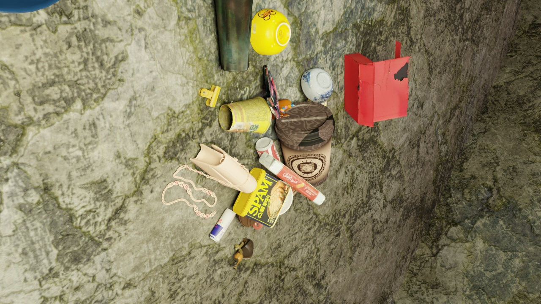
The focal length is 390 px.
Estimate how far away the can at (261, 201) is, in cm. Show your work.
Edges: (263, 169), (240, 218)
Real size ≈ 14.9 cm
Size in pixels = √((263 − 240)² + (218 − 169)²) = 54 px
Depth = focal length × real size ÷ size in pixels = 390 × 14.9 ÷ 54 = 107.6 cm
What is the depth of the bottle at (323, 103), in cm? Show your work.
Edges: (307, 99), (327, 104)
Real size ≈ 6.5 cm
Size in pixels = √((327 − 307)² + (104 − 99)²) = 21 px
Depth = focal length × real size ÷ size in pixels = 390 × 6.5 ÷ 21 = 120.7 cm
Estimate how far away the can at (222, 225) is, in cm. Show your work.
Edges: (232, 210), (213, 239)
Real size ≈ 9.9 cm
Size in pixels = √((232 − 213)² + (239 − 210)²) = 35 px
Depth = focal length × real size ÷ size in pixels = 390 × 9.9 ÷ 35 = 110.3 cm
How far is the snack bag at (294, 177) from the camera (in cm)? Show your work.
Edges: (260, 156), (323, 201)
Real size ≈ 22.2 cm
Size in pixels = √((323 − 260)² + (201 − 156)²) = 77 px
Depth = focal length × real size ÷ size in pixels = 390 × 22.2 ÷ 77 = 112.4 cm
